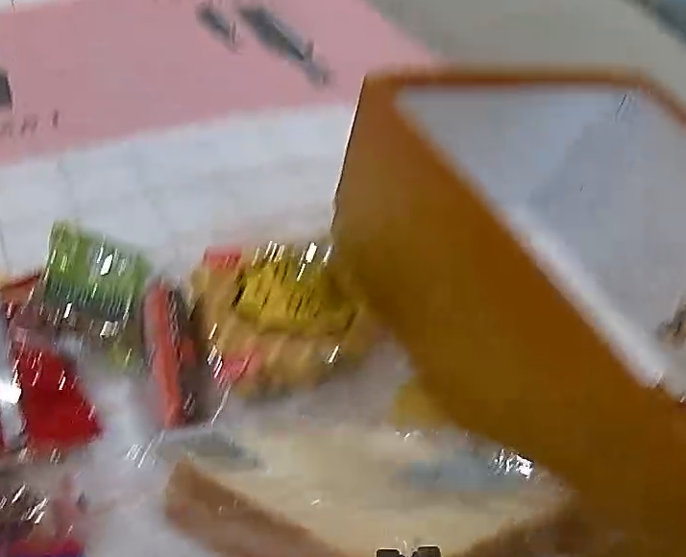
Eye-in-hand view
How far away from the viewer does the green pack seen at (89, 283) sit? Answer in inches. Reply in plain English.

The green pack seen at (89, 283) has a depth from the camera of 13.0in.

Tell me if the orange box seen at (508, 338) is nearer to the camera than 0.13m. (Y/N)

N

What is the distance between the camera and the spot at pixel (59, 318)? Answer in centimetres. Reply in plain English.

The spot at pixel (59, 318) sits 31.5cm from the camera.

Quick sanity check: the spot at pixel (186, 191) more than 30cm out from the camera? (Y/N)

Y

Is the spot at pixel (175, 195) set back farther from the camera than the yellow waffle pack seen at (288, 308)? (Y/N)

Y

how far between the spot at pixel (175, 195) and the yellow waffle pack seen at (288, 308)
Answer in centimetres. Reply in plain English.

The direct distance between the spot at pixel (175, 195) and the yellow waffle pack seen at (288, 308) works out to 13.4cm.

